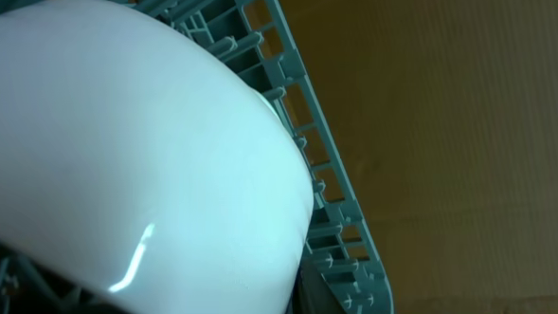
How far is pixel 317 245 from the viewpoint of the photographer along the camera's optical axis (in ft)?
1.351

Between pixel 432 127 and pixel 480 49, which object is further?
pixel 432 127

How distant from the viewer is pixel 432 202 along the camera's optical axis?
48.8 cm

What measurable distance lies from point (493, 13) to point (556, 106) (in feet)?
0.467

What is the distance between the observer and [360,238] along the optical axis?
15.56 inches

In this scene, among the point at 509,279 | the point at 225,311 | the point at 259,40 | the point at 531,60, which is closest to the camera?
the point at 225,311

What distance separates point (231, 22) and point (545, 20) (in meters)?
0.357

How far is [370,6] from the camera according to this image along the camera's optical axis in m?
0.409

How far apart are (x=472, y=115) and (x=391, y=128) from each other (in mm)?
105

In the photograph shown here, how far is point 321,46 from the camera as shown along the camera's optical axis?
1.478 feet

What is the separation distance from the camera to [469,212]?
1.558 ft

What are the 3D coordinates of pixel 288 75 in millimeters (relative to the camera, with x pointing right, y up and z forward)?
(10, 87, 330)

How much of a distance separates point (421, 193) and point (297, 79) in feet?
0.978

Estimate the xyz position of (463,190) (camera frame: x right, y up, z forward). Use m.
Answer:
(0.280, -0.050, 0.464)

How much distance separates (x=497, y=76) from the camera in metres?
0.392

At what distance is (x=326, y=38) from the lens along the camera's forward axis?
443 mm

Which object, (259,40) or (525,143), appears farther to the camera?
(525,143)
